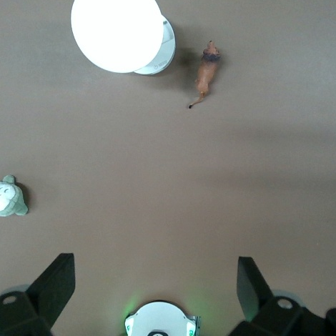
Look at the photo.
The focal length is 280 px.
gripper pushed 0.26 m where it points... still short of the lion statue near [205, 73]?
(A) No
(B) Yes
=> B
Tell me the sideways distance I'd have to cover to line up with the lion statue near [205, 73].
(A) left 0.07 m
(B) right 0.07 m
=> B
Should the arm shift up or down, in the image from its camera, to be aimed at the lion statue near [205, 73]?
(A) up
(B) down
=> A
